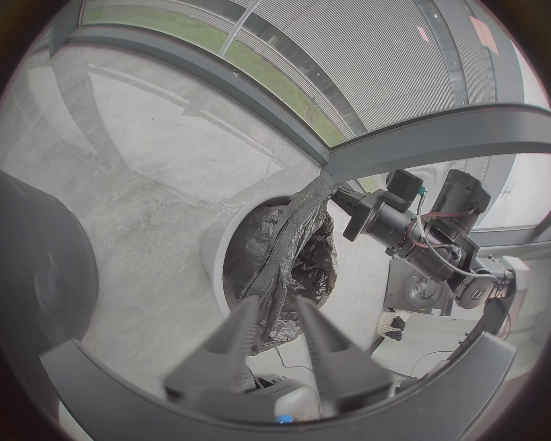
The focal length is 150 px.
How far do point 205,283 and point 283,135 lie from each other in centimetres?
57.1

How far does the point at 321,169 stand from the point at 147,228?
0.686 m

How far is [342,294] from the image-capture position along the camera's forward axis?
771 mm

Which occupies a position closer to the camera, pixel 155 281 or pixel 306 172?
pixel 155 281

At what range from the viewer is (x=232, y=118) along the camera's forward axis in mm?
400

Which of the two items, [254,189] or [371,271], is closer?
[254,189]

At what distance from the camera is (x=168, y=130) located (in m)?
0.290

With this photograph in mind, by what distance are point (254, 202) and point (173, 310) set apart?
0.354m

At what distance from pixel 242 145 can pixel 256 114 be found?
5.94 inches

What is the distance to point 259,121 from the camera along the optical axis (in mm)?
462

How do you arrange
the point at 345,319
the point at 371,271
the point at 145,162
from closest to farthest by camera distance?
1. the point at 145,162
2. the point at 345,319
3. the point at 371,271

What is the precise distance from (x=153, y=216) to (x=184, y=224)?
75 mm

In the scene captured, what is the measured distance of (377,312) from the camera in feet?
4.340

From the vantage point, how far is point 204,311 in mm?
336

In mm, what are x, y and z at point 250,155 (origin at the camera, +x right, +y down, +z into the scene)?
(-84, -206, 440)

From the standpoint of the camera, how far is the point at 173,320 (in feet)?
0.926

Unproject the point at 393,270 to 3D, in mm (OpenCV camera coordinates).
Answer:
(1467, 618, 1509)

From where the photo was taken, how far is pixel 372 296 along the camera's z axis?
1.149m

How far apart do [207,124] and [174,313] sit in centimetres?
51.6

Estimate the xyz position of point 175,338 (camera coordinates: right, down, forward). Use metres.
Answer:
(-0.268, 0.311, 0.276)

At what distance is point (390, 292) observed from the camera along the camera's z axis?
1.452 metres

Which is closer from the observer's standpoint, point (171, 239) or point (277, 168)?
point (171, 239)

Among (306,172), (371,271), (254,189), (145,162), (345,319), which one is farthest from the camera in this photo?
(371,271)
